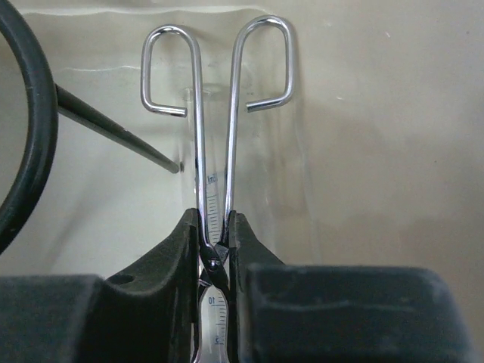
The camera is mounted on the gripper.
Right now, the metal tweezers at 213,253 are 2.3 centimeters from the gripper tips.
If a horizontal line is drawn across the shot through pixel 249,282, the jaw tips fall above it.
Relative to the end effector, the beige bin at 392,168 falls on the right.
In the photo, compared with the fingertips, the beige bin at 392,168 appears higher.
